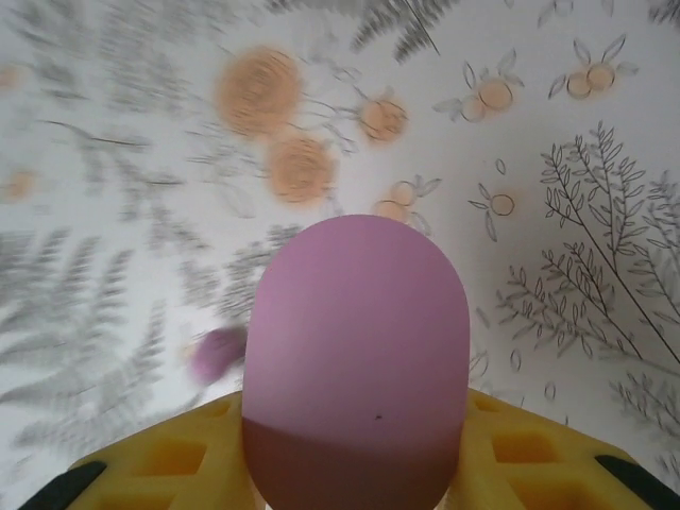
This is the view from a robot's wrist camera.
The real-world distance between the small blurred pinkish blob at column 218, row 354 and the charging case at column 356, row 340 is approximately 0.107 meters.
Pixel column 48, row 21 sits 0.209 meters from the camera.
From the viewpoint of this photo, the charging case at column 356, row 340 is 0.071 meters away.
The scene depth at the floral tabletop at column 553, row 149 is 0.153 meters.
In camera coordinates, pixel column 249, row 418 has a depth of 0.073 meters.
Checking the small blurred pinkish blob at column 218, row 354 against pixel column 137, row 115, the farther from the camera turns out to be pixel column 137, row 115.
Measured from the camera, pixel column 649, row 143 is 0.146 meters away.
